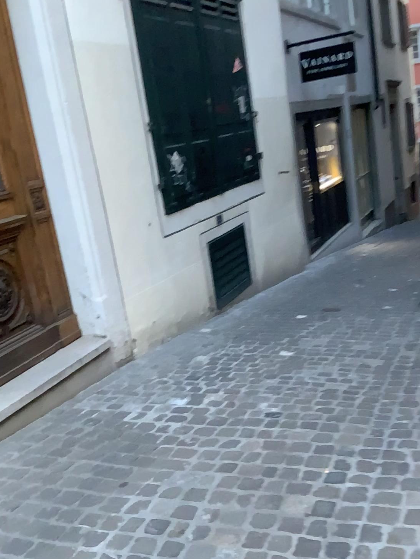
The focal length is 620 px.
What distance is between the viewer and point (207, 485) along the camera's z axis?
2.44 metres

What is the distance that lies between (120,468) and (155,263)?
208 centimetres

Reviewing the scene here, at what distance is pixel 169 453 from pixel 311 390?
37.2 inches

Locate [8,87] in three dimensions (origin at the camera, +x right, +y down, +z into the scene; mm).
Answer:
(-1154, -1098, 3555)

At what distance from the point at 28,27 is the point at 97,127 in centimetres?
70

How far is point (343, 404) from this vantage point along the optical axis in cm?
308

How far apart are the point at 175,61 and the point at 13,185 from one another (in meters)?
1.87

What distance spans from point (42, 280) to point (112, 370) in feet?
2.37

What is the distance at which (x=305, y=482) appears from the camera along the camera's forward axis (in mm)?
2369

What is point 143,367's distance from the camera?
4.00 meters

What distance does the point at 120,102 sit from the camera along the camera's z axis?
4132 mm

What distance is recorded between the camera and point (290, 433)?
2815mm

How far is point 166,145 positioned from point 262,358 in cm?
181

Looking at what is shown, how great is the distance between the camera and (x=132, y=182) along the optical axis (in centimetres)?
428

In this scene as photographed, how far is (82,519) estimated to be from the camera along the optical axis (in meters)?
2.30

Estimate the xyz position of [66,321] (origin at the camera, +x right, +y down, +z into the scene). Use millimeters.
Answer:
(-923, 268, 3960)

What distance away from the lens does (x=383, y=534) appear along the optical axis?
1.98m

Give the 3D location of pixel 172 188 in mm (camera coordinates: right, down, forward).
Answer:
(-286, -698, 4736)
